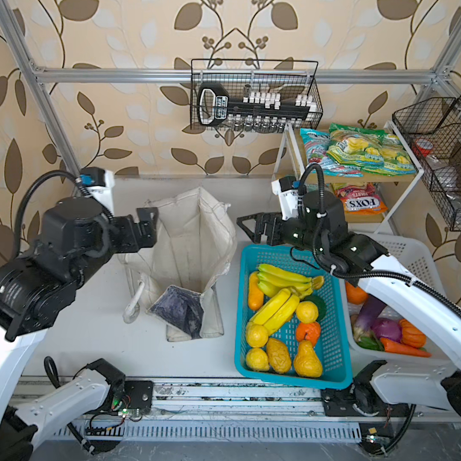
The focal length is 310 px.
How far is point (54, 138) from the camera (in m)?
1.097
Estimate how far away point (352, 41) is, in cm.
87.4
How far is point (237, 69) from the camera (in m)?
0.931
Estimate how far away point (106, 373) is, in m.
0.659
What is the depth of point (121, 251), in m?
0.519
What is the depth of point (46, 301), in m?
0.360
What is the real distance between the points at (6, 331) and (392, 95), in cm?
115.1
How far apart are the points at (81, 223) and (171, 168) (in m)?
0.850
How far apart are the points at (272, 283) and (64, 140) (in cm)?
86.0
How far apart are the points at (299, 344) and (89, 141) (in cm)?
95.2
